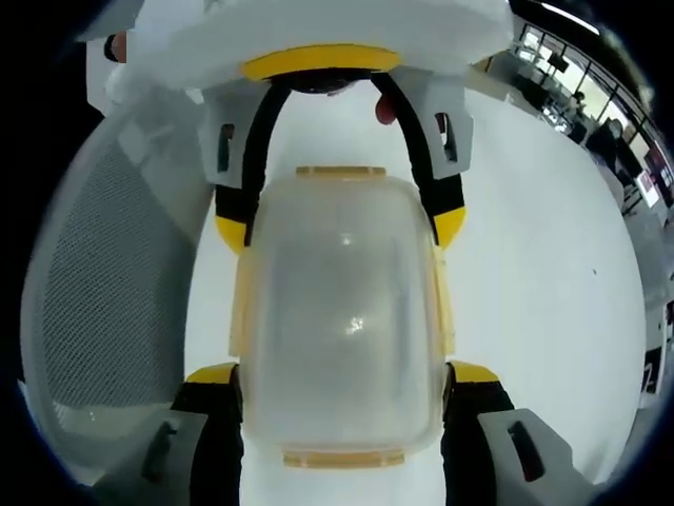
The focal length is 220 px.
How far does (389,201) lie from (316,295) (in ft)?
0.306

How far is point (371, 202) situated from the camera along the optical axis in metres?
0.174

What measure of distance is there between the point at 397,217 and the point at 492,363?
16.5cm

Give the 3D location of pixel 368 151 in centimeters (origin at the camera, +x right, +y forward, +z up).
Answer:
(3.4, 25.1, 13.4)

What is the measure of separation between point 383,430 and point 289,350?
8.5cm

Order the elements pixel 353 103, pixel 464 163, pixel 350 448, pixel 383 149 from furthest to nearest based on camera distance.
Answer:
1. pixel 353 103
2. pixel 383 149
3. pixel 350 448
4. pixel 464 163

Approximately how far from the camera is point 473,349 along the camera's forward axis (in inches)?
6.51

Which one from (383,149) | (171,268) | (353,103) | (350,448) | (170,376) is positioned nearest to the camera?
(350,448)

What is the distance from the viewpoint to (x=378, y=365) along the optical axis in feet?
0.440

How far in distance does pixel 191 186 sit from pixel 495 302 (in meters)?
0.364

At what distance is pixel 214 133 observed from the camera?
7.2cm

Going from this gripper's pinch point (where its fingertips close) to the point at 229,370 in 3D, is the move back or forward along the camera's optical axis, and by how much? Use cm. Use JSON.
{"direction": "back", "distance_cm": 4.1}

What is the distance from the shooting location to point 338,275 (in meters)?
0.158

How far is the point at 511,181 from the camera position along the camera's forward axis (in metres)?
0.244

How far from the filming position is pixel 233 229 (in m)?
0.118

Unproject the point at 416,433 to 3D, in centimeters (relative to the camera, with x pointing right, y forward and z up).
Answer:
(5.1, 11.0, -11.7)

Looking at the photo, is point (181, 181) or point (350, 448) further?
point (181, 181)

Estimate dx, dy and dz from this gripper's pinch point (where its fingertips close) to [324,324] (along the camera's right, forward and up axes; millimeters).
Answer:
(-22, 18, 12)

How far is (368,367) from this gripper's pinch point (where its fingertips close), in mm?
18

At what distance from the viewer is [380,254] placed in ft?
0.534

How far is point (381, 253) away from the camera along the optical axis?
0.163 meters

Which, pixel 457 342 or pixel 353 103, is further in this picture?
pixel 353 103

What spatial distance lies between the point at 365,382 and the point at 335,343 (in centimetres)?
3.4

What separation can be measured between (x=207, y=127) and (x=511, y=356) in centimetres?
28.9

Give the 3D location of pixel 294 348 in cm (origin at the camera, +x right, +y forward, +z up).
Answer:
(-3.1, 13.7, -5.9)

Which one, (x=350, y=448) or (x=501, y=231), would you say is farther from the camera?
(x=501, y=231)

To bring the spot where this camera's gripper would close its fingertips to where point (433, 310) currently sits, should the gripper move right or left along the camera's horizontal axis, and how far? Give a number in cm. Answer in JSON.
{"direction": "right", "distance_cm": 5.3}
